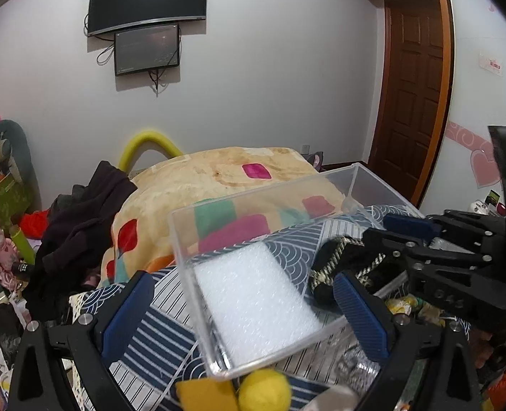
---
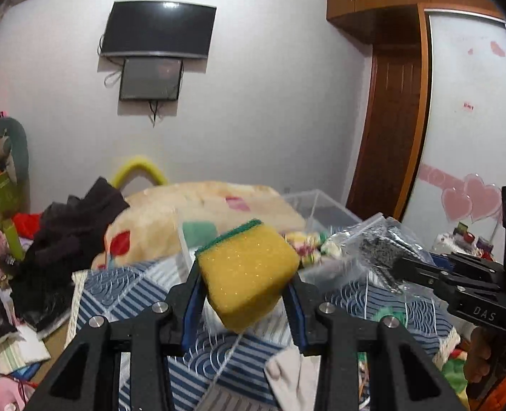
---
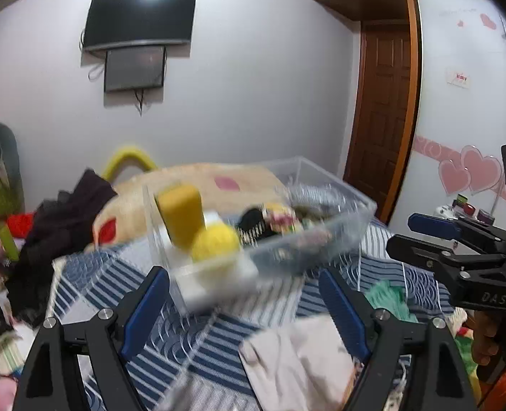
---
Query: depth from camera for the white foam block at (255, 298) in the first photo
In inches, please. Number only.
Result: 7.1
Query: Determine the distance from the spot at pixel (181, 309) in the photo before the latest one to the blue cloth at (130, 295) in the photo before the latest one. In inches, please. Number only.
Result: 8.1
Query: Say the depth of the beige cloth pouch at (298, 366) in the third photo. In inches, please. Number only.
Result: 5.2
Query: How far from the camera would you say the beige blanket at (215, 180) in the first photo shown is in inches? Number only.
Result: 25.6
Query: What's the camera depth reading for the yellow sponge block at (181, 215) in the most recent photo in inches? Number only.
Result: 7.4
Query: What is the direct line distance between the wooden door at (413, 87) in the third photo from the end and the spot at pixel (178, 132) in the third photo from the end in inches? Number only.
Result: 78.7
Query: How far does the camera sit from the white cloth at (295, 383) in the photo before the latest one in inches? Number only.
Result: 5.7
